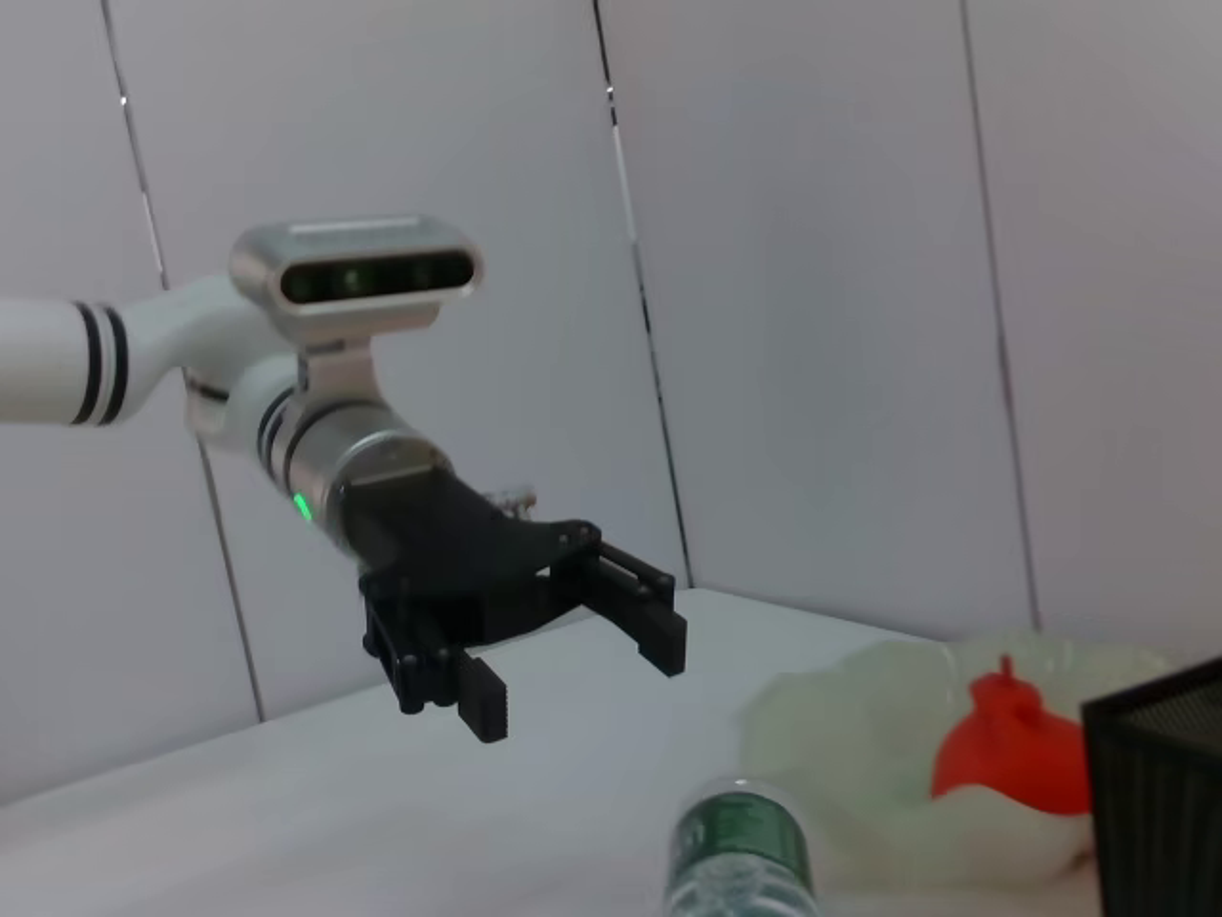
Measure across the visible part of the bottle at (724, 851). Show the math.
Real size: about 5.3 cm
Edges: (671, 851), (806, 851)
Size in the image = 806 - 671 = 135 px
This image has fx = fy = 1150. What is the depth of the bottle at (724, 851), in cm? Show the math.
Distance from the camera = focal length * real size / size in the image = 1150 * 5.3 / 135 = 45.1 cm
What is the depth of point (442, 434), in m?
0.986
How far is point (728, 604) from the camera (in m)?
1.019
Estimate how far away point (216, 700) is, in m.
0.921
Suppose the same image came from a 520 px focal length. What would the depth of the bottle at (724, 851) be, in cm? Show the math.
Distance from the camera = focal length * real size / size in the image = 520 * 5.3 / 135 = 20.4 cm
